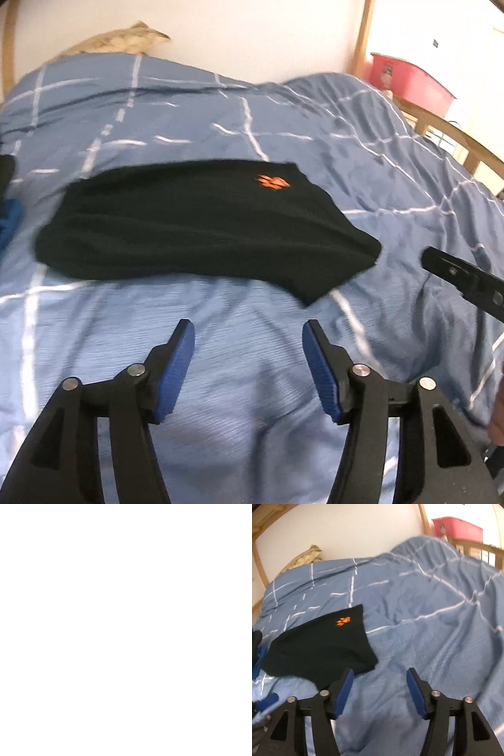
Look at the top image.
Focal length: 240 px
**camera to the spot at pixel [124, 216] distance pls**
21.6cm

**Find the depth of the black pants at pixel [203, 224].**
22.9cm

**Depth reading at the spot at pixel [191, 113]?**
43.7cm

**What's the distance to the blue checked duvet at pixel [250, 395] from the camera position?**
13.2cm

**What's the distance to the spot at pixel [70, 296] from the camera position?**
16.3cm

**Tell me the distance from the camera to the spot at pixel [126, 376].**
6.1cm

